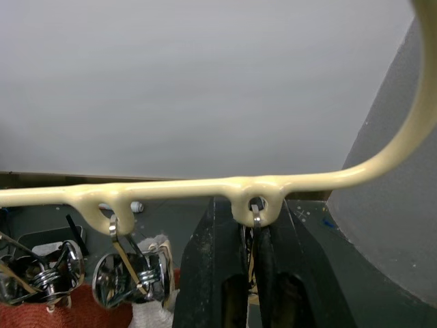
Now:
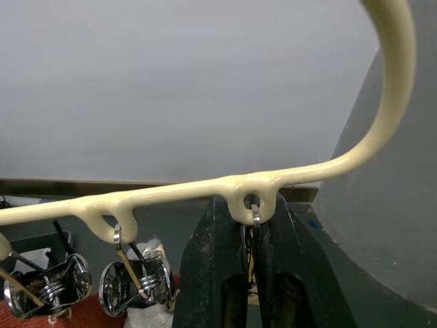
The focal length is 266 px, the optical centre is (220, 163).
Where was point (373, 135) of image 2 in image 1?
moved
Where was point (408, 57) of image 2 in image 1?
out of view
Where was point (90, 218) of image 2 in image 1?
moved
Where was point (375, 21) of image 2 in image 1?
on the gripper
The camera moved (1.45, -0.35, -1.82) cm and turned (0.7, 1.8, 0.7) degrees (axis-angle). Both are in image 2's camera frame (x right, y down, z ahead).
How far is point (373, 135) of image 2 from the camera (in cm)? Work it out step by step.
In image 1: it moved, so can't triangulate
Estimated depth ≈ 6.8 cm
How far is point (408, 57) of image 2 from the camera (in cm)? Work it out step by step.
In image 1: out of view, so can't triangulate
Estimated depth ≈ 6.4 cm
